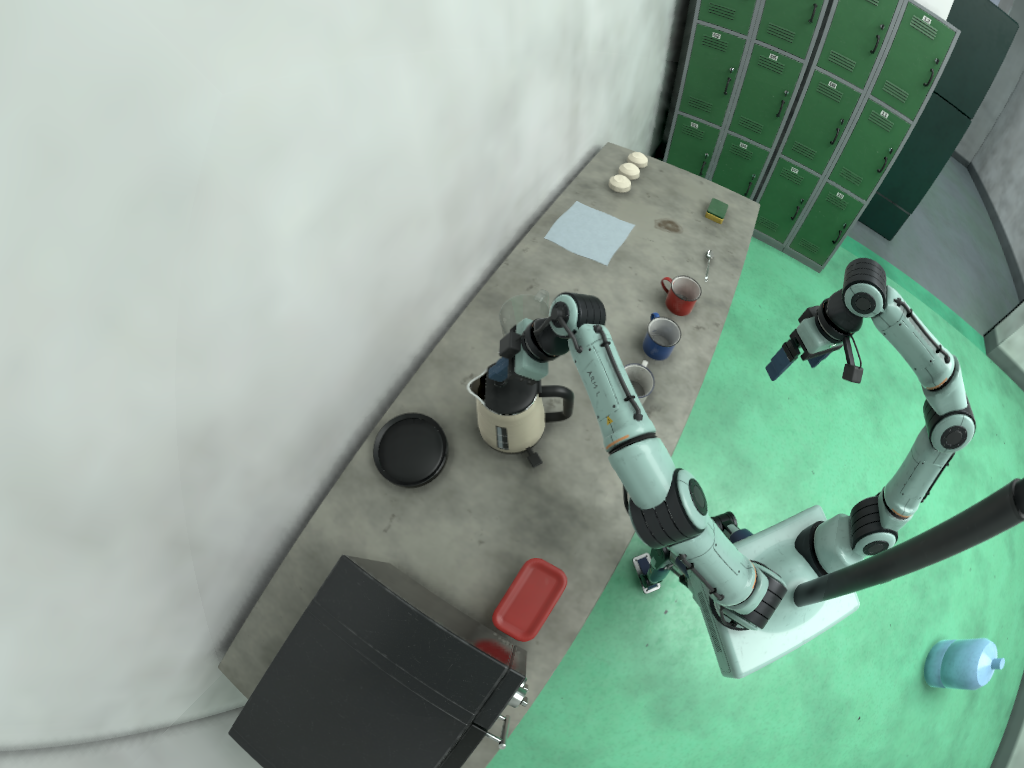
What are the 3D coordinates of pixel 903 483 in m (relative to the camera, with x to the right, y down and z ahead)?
(0.711, 0.181, 0.533)

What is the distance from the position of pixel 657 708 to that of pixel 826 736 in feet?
3.083

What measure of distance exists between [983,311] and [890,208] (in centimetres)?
145.4

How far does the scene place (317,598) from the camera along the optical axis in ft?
1.958

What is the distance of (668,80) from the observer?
1.997m

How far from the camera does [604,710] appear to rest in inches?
51.45

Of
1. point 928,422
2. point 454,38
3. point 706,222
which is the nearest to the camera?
point 928,422

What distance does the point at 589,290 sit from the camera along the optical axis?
117.7 cm

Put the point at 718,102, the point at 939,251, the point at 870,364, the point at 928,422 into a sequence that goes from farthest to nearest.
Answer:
the point at 939,251, the point at 870,364, the point at 718,102, the point at 928,422

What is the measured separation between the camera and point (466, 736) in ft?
1.631

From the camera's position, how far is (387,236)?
77.7 cm

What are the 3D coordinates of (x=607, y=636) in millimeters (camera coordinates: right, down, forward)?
(373, 987, 1447)

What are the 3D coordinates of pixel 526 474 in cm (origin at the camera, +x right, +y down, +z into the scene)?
(3.3, 20.5, 95.5)

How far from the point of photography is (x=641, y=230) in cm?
128.1

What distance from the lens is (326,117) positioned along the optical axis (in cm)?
50.3

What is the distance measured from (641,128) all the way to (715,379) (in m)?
1.398

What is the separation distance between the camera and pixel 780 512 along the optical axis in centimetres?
160.9

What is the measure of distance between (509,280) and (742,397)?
53.19 inches

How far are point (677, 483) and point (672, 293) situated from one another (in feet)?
2.399

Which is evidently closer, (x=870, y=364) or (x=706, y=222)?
(x=706, y=222)

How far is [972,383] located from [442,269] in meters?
3.589

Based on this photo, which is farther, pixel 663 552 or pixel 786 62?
pixel 786 62

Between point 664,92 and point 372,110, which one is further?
point 664,92
